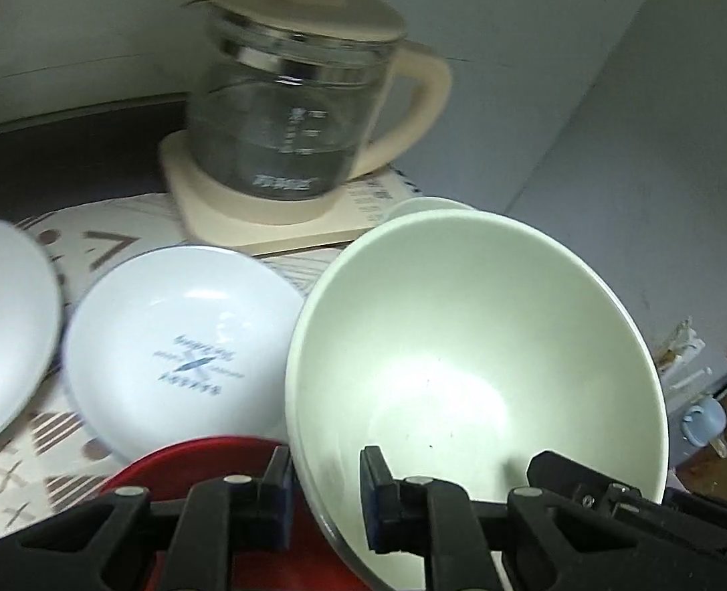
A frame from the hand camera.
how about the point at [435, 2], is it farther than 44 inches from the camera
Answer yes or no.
No.
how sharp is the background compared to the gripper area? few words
Somewhat blurry, softer background
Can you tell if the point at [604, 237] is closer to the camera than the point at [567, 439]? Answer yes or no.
No.
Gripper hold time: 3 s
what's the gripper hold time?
The gripper hold time is 3 s.
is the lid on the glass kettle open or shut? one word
Shut
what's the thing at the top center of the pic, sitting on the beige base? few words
Glass electric kettle
